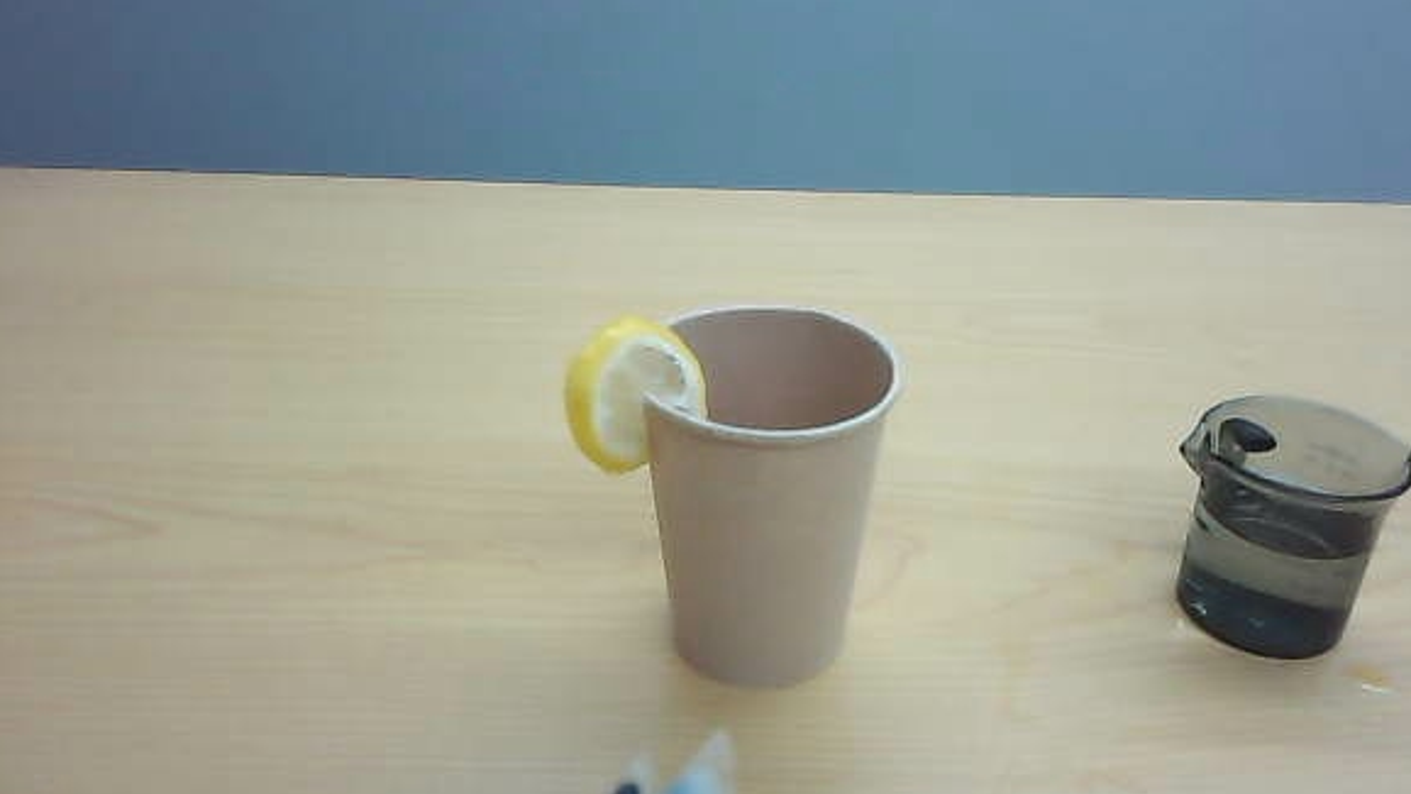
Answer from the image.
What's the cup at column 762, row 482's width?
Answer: The cup at column 762, row 482 measures 59 millimeters across.
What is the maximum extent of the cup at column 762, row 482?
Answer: From one end to the other, the cup at column 762, row 482 is roughly 110 millimeters.
